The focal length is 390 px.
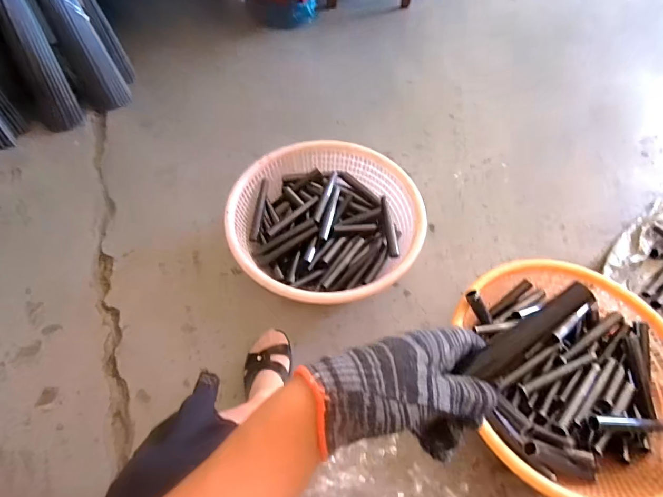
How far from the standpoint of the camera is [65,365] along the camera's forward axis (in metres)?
0.732

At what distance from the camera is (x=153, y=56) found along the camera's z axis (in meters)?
1.236

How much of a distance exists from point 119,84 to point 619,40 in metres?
1.674

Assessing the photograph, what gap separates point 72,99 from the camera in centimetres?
106.8

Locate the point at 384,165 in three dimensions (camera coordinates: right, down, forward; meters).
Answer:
(0.123, -0.190, 0.889)

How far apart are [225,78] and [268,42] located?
0.195 metres

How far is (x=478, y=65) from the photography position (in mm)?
1353

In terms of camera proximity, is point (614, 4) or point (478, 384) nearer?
point (478, 384)

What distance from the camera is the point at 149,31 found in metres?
1.230

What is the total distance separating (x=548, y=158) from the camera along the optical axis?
3.512 ft

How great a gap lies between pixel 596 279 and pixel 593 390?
219 mm

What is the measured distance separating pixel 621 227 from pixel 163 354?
1.091 metres

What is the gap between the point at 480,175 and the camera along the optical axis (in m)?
1.050

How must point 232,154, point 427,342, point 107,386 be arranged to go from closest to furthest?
1. point 427,342
2. point 107,386
3. point 232,154

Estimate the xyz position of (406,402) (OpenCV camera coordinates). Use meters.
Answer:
(0.044, 0.090, 0.227)

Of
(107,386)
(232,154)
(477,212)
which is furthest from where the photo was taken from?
(232,154)

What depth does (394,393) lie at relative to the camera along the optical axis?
22.6cm

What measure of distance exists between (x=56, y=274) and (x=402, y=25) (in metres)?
1.416

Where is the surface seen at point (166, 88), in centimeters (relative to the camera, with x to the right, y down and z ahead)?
(-52.8, -51.1, 124.0)

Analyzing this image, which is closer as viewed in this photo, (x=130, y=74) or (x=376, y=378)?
(x=376, y=378)

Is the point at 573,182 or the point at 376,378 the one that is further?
the point at 573,182

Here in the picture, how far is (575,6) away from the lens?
1384mm

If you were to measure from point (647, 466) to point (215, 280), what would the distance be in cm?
83.9
